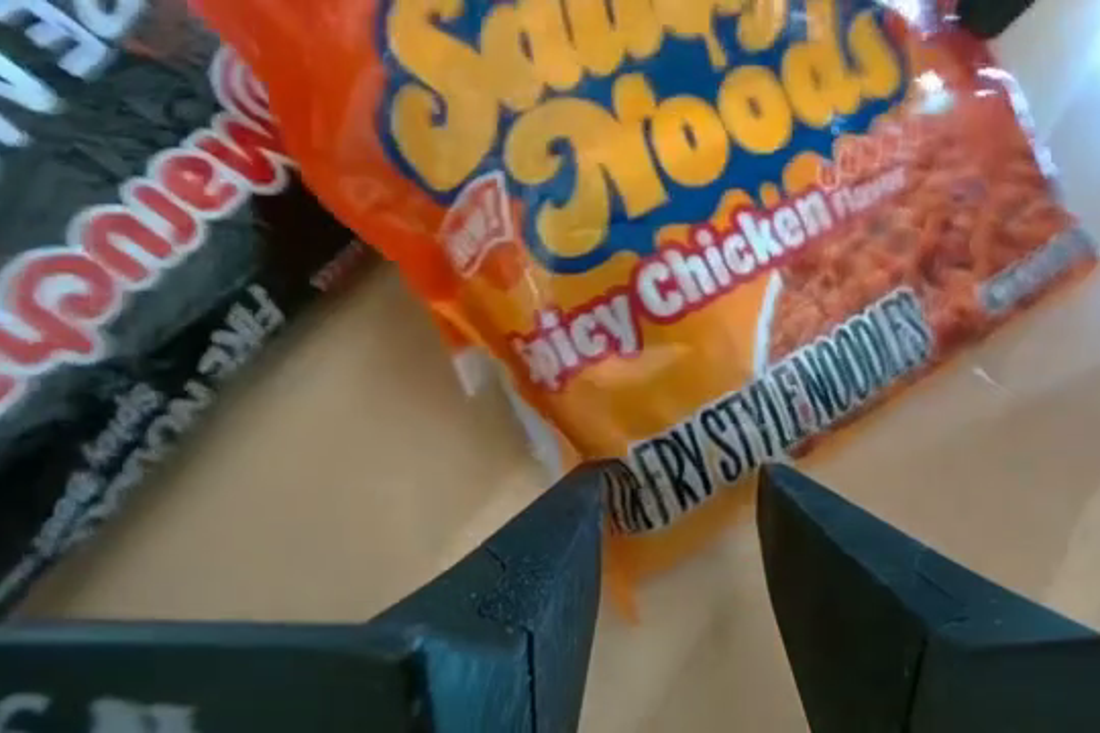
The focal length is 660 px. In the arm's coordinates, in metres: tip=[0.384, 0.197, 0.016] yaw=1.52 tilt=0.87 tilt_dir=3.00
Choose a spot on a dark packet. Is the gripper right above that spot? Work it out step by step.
Dark packet: at (100, 265)
Where the gripper would land: (678, 487)
Offset right in the image ≈ -0.096 m
Offset up in the image ≈ 0.029 m
Image right, in the arm's axes = (cos(yaw), sin(yaw)) = (cos(1.52), sin(1.52)) = (0.051, 0.999)
Image up, in the arm's axes = (-sin(yaw), cos(yaw)) = (-0.999, 0.051)
Move = offset right · image right + offset up · image up = -0.096 · (0.051, 0.999) + 0.029 · (-0.999, 0.051) = (-0.034, -0.094) m
Goal = tip + move = (0.384, 0.197) + (-0.034, -0.094) = (0.350, 0.103) m
Distance to move = √((-0.034)² + (-0.094)²) = 0.100 m
Lined up (within 0.02 m)? 0.100 ≥ 0.02, so no
